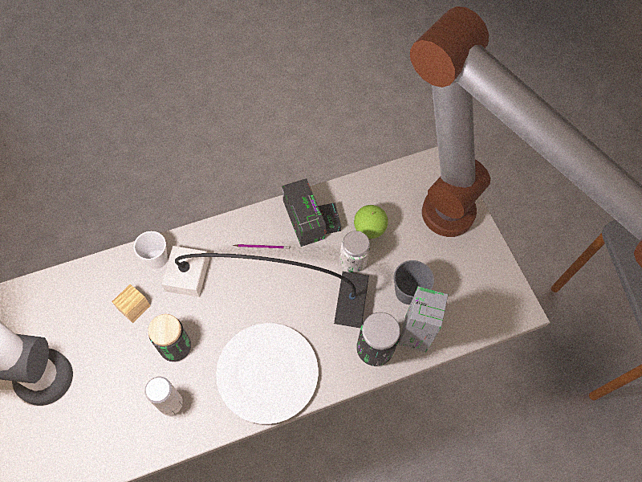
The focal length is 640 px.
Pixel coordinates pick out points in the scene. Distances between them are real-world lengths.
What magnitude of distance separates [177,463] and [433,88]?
924 mm

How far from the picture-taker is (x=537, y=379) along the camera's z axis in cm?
210.3

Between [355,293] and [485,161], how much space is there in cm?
123.4

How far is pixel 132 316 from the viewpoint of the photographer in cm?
142.5

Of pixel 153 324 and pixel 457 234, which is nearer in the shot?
pixel 153 324

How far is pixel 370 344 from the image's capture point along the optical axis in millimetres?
1303

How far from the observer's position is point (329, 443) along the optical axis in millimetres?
2000

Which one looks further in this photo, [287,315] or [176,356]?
[287,315]

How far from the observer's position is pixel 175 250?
1.480 metres

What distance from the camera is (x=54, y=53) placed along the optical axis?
2.655 m

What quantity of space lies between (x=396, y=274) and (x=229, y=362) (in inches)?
16.64

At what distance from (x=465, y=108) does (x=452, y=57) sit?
0.512ft

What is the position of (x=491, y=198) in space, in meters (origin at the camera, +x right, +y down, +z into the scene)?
(0.640, -0.158, 2.397)

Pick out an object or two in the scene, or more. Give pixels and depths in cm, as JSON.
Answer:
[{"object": "cup", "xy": [411, 279], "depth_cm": 150.6}, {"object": "box", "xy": [303, 212], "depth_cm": 149.7}, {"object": "plate", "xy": [266, 373], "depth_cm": 140.4}]

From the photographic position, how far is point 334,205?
1.562 meters

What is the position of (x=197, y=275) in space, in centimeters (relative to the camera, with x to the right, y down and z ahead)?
(-28.1, 7.8, 145.5)

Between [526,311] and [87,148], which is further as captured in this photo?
[87,148]

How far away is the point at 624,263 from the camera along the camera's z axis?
1.784 metres
